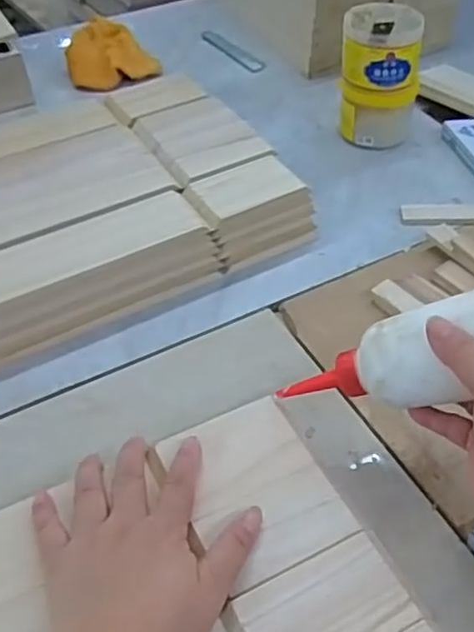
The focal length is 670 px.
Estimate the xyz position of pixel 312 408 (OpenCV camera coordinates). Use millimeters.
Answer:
(55, 68, 479)

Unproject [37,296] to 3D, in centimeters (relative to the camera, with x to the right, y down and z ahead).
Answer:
(-15.0, -1.4, 51.8)

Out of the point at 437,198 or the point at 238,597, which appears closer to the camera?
the point at 238,597

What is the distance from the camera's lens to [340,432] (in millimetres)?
467

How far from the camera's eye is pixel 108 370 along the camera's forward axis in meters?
0.524

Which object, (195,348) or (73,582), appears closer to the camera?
(73,582)

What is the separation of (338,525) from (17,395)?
10.81 inches

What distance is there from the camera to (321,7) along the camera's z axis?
79.2 cm

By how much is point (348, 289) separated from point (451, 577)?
25.9cm

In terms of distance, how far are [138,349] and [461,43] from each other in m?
0.701

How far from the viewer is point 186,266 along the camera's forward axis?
57.0 centimetres

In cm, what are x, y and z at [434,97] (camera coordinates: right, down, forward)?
(23.2, -25.6, 78.8)

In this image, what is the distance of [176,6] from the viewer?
1063mm

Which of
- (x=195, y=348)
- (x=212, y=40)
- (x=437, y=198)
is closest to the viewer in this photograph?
(x=195, y=348)

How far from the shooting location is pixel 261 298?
573 mm

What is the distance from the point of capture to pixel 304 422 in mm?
472

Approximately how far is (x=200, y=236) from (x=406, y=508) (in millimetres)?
274

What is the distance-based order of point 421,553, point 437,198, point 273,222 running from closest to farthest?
point 421,553 → point 273,222 → point 437,198

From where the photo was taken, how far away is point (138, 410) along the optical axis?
0.499 metres

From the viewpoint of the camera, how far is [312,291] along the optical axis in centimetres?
57.3

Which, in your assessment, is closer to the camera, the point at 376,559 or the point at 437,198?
the point at 376,559

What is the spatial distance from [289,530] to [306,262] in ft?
0.925

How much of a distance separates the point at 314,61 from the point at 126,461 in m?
0.615
